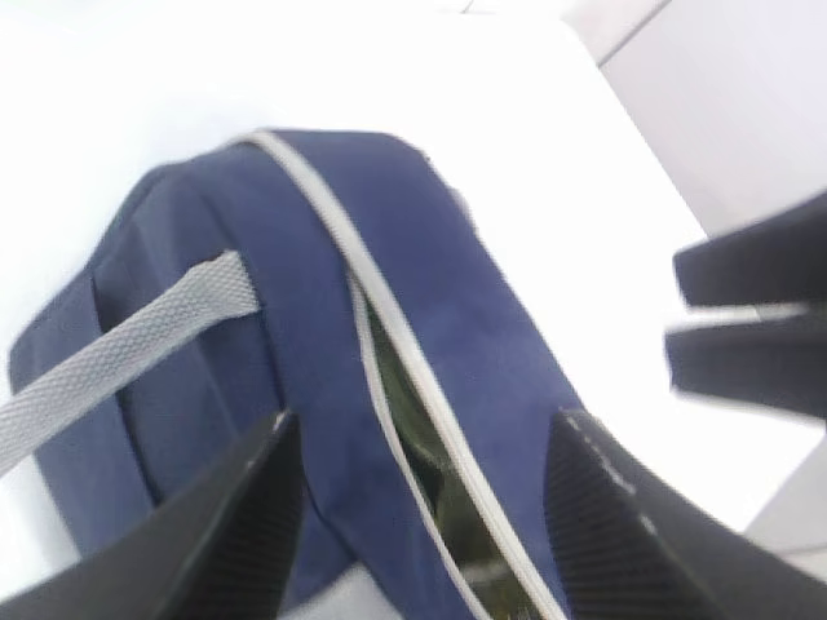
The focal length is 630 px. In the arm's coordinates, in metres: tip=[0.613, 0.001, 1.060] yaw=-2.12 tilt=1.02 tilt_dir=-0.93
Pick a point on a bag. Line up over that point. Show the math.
Bag: at (272, 337)
Where the gripper would land: (138, 591)
Error right in the picture ≈ -0.015 m (measured parallel to the ground, though from here the point appears right of the landing spot)
Error up in the picture ≈ 0.046 m
Picture right, in the arm's axes = (cos(yaw), sin(yaw)) = (cos(-2.12), sin(-2.12)) = (-0.522, -0.853)
Picture up, in the arm's axes = (-sin(yaw), cos(yaw)) = (0.853, -0.522)
Move = error right · picture right + error up · picture up = -0.015 · (-0.522, -0.853) + 0.046 · (0.853, -0.522) = (0.047, -0.011) m
Goal = tip + move = (0.613, 0.001) + (0.047, -0.011) = (0.660, -0.010) m
Length of the move = √(0.047² + (-0.011)²) = 0.048 m
Lined up before the move (within 0.02 m)? 0.048 ≥ 0.02, so no
